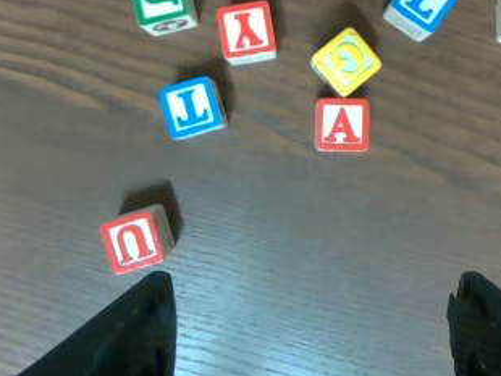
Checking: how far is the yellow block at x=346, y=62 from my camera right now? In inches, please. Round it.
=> approximately 12 inches
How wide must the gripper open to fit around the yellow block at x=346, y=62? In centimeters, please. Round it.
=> approximately 3 centimeters
